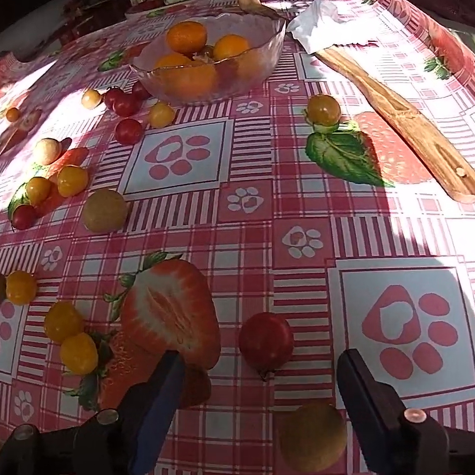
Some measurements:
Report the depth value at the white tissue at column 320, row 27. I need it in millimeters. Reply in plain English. The white tissue at column 320, row 27 lies at roughly 214 millimeters from the camera.
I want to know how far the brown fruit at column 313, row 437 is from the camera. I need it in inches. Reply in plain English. The camera sees the brown fruit at column 313, row 437 at a depth of 3.7 inches.
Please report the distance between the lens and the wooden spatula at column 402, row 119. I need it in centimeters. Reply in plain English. From where the picture was taken, the wooden spatula at column 402, row 119 is about 17.1 centimeters away.
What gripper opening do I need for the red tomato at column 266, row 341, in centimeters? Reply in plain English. The red tomato at column 266, row 341 measures 2.2 centimeters across.
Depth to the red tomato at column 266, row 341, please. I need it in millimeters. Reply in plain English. The red tomato at column 266, row 341 sits 115 millimeters from the camera.
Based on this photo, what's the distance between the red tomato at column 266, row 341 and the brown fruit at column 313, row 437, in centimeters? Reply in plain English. The red tomato at column 266, row 341 and the brown fruit at column 313, row 437 are 4.0 centimeters apart.
